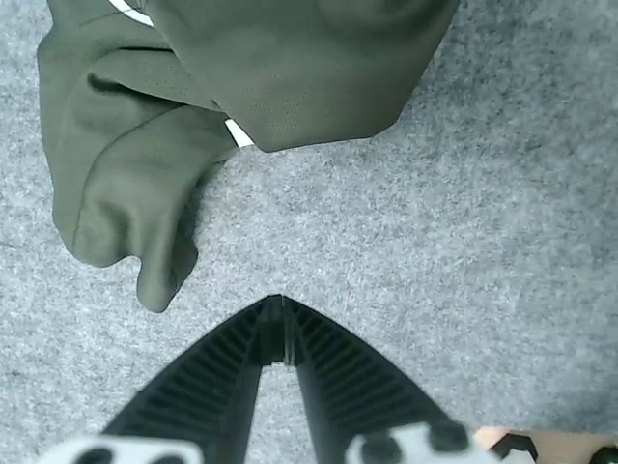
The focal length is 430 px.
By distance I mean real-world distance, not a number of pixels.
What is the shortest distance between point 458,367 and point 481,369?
12 mm

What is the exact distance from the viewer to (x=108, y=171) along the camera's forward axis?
175 mm

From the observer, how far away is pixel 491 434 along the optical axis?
0.24m

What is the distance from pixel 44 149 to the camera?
0.20m

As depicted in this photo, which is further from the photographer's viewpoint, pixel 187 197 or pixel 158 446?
pixel 187 197

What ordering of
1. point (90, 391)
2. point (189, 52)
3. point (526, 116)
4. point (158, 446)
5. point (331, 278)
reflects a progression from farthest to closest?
1. point (90, 391)
2. point (331, 278)
3. point (526, 116)
4. point (189, 52)
5. point (158, 446)

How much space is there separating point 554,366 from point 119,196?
0.743ft

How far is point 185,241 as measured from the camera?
0.707 ft

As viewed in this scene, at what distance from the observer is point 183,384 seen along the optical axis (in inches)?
3.76

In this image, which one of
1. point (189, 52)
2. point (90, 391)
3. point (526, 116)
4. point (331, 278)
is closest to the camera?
point (189, 52)

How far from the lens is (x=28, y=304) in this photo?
0.24m

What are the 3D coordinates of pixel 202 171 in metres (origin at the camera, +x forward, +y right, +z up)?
(0.177, -0.043, 0.025)

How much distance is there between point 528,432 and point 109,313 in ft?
0.79

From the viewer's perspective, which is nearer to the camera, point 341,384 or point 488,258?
point 341,384

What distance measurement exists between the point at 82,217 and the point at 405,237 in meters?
0.15

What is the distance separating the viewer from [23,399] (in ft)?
0.84

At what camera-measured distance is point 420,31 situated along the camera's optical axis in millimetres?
174

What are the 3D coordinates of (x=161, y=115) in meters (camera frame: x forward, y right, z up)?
(0.174, -0.058, 0.047)

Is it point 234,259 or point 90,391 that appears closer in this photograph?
point 234,259

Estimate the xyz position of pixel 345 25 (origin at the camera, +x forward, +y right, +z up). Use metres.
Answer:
(0.170, 0.015, 0.081)

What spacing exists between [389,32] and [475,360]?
165 millimetres

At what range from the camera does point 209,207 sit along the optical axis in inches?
8.48

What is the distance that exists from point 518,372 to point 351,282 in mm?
99
